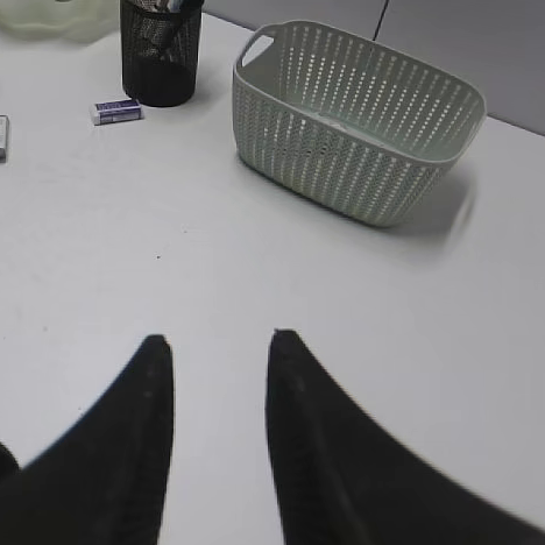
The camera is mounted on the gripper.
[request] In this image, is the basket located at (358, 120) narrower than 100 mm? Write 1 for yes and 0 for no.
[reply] 0
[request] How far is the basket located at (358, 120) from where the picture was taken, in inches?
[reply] about 23.2 in
